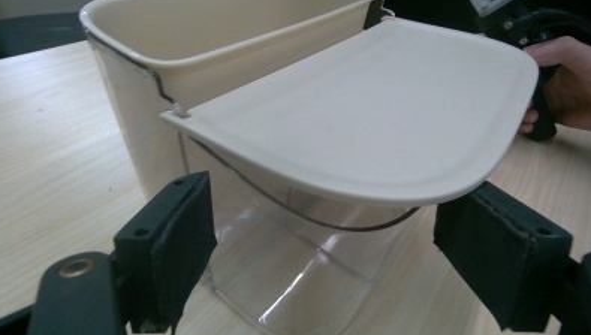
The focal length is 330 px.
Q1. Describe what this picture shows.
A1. A cream and clear container with a flat cream lid sits on a light wood-grain surface between two black gripper fingers, with a hand holding a black device at the right.

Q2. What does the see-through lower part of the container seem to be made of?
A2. Clear plastic

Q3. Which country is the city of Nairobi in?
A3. Kenya

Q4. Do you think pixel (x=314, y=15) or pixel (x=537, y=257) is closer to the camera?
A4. Pixel (x=537, y=257) is closer to the camera.

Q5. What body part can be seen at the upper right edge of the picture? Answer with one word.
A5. Hand

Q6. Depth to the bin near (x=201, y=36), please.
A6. Somewhere near 187 mm.

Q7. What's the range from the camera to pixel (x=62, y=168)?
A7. Roughly 251 mm.

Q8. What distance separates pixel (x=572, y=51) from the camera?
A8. 263 mm, roughly.

